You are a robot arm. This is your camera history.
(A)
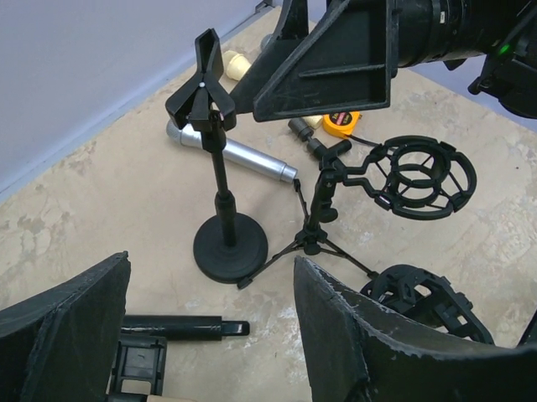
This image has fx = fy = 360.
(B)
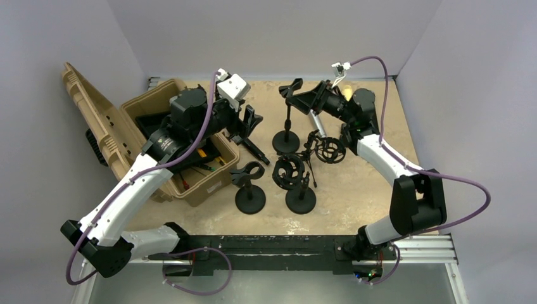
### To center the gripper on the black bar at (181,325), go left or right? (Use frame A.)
Should be left.

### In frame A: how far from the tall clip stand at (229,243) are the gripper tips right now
It measures 36.1 cm.

